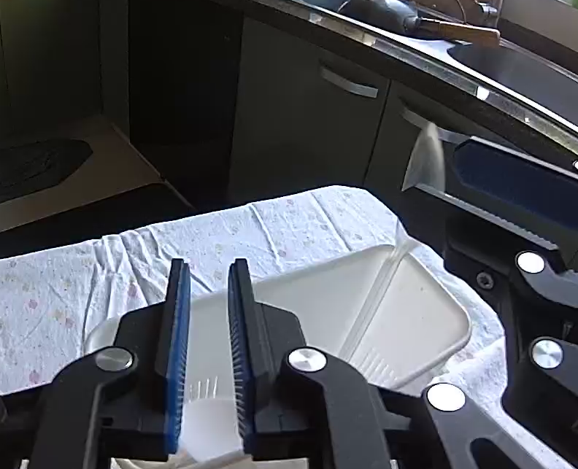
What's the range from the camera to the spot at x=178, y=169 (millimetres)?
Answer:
1426 millimetres
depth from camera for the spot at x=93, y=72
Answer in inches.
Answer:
63.2 inches
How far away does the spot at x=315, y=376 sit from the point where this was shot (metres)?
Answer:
0.080 metres
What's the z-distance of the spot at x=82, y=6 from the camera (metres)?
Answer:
1.390 metres
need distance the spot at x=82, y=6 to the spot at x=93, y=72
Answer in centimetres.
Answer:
29.4 centimetres
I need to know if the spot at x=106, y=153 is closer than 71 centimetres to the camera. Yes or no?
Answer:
no
